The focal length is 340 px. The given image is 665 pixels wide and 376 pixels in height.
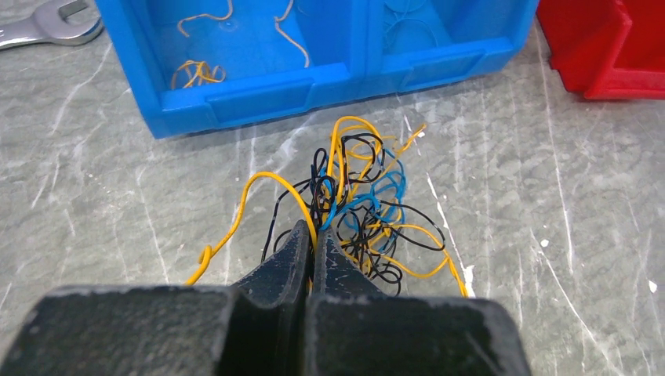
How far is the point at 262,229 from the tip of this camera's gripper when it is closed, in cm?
11.1

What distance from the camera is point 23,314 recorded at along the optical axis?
20.5 cm

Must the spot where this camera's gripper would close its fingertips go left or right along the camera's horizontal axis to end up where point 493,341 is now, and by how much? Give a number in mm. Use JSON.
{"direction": "right", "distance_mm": 21}

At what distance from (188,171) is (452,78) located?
23.6 centimetres

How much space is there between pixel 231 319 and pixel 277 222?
0.221 meters

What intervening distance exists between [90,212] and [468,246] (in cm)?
28.4

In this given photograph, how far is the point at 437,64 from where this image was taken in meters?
0.271

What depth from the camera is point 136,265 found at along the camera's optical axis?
22.6 cm

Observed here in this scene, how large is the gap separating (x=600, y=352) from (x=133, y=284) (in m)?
0.354

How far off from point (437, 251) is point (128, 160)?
9.69 inches

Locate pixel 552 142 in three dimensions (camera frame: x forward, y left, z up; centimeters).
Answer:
(33.2, -21.9, 4.7)

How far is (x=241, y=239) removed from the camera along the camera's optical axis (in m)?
0.245

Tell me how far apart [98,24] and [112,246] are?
18.6cm

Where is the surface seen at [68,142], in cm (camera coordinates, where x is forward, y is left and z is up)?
(24.4, 19.2, 3.4)

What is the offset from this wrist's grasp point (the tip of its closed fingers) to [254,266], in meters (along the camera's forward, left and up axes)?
(0.091, 0.049, -0.037)

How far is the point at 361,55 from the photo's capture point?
0.236 m

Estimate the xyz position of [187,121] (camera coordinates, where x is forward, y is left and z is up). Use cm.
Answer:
(22.4, 9.6, 4.6)

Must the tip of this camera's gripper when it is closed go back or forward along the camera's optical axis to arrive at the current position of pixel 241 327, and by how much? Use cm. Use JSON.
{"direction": "back", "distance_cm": 11.0}

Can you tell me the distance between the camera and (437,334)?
31 mm

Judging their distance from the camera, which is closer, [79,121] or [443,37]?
[79,121]

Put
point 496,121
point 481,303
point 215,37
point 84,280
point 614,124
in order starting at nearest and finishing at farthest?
1. point 481,303
2. point 84,280
3. point 215,37
4. point 496,121
5. point 614,124

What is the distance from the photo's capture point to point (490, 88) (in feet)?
1.120

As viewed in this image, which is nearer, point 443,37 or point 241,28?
point 241,28

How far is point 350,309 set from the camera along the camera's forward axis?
0.033 meters

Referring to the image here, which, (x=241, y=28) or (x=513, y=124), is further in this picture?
(x=513, y=124)

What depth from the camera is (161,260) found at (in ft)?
0.754

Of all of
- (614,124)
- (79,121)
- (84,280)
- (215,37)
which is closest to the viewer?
(84,280)
